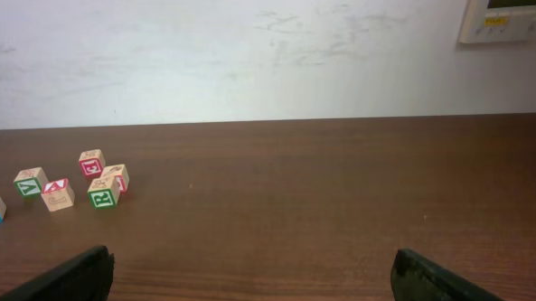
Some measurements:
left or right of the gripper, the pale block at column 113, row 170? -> left
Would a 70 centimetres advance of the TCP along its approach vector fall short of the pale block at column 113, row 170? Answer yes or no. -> No.
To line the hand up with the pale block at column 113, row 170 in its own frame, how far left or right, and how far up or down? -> 20.0 centimetres left / 12.5 centimetres down.
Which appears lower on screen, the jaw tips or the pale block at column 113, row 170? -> The jaw tips.
